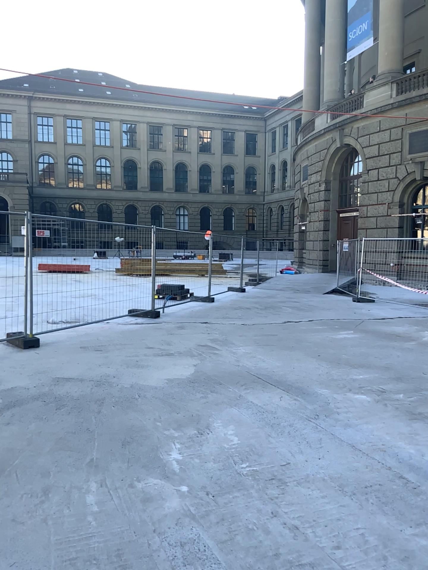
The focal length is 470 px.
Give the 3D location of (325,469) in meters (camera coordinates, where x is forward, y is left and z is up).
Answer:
(3.35, -0.79, -1.35)

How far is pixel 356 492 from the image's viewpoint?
306 centimetres

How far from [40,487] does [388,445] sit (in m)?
2.61

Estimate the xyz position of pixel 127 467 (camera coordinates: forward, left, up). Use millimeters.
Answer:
(3301, 599, -1316)

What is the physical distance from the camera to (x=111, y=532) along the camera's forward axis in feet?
8.44

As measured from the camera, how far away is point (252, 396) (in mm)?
4887

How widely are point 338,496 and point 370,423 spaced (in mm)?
1392

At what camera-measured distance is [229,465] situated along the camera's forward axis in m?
3.38

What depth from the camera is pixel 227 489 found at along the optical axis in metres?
3.05

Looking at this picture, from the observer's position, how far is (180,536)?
2551 millimetres

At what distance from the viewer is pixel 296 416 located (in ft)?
14.3

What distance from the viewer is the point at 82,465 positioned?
3309 mm

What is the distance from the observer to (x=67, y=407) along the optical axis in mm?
4363

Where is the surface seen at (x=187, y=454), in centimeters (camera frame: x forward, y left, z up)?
(354, 19, -131)
